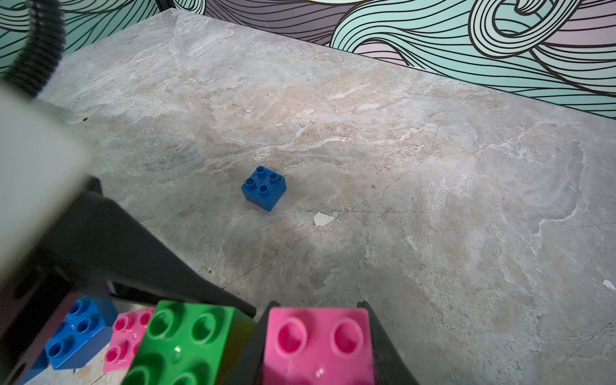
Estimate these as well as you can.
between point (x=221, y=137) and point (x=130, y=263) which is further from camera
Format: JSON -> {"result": "point (x=221, y=137)"}
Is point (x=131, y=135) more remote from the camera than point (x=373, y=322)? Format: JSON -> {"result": true}
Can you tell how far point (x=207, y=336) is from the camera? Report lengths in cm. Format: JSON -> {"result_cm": 7.7}
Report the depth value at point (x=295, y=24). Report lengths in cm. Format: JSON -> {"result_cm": 45.1}
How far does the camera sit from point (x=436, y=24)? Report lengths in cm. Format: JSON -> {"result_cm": 35.3}
